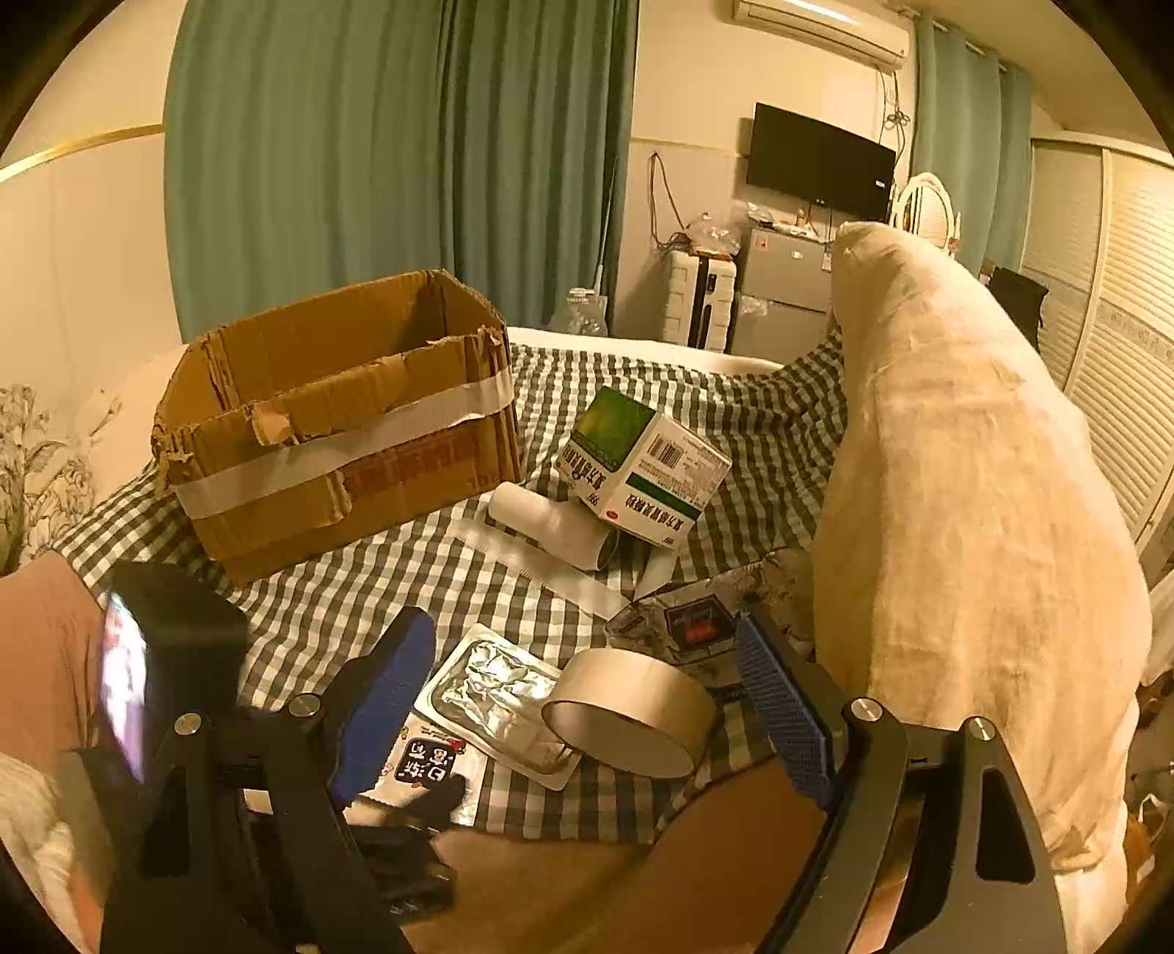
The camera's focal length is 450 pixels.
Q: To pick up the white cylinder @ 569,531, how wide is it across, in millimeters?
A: about 37 mm
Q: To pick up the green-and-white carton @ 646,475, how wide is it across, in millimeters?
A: about 76 mm
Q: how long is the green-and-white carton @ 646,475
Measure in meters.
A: about 0.112 m
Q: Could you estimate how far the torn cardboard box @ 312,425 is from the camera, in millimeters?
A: about 242 mm
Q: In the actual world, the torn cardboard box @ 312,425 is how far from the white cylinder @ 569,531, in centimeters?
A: about 18.7 cm
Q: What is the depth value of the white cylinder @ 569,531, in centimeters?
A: about 31.4 cm
